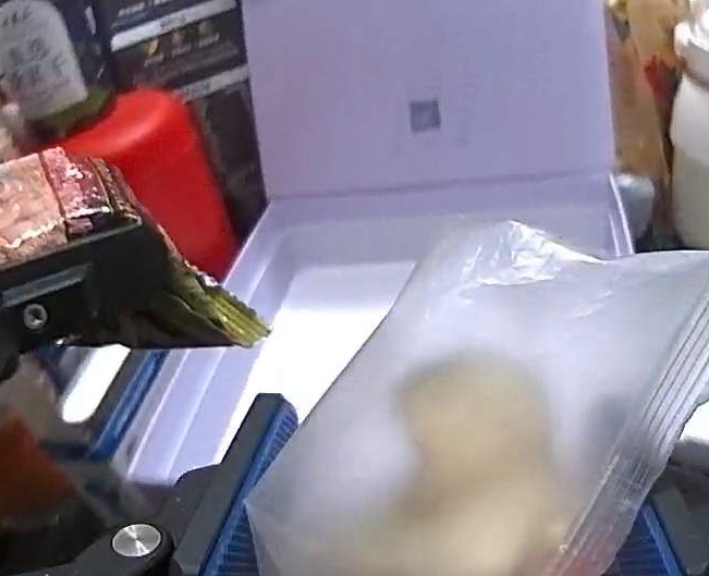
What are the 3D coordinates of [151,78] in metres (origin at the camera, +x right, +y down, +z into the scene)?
(-0.136, -0.134, 0.412)

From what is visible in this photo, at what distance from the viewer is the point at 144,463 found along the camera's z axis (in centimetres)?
28.7

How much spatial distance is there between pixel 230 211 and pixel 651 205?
0.284m

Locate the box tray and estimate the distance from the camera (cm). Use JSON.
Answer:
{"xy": [339, 305], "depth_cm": 42.3}

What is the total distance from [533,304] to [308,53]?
0.332 meters

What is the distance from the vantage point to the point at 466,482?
97 mm

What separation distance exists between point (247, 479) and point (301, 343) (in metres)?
0.304

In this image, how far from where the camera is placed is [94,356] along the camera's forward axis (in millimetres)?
294

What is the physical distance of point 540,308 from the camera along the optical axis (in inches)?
4.08

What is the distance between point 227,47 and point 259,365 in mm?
204

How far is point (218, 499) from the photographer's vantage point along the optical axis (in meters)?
0.093

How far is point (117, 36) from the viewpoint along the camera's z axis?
0.398m

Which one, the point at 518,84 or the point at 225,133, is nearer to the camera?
the point at 518,84

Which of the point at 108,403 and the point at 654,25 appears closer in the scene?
the point at 108,403

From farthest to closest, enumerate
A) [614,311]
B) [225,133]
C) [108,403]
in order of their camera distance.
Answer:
[225,133]
[108,403]
[614,311]

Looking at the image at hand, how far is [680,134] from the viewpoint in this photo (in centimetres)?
33.7

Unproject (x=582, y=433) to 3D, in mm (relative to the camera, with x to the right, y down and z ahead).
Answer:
(31, 21, 89)

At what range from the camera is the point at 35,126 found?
345 millimetres

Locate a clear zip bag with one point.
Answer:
[502,425]
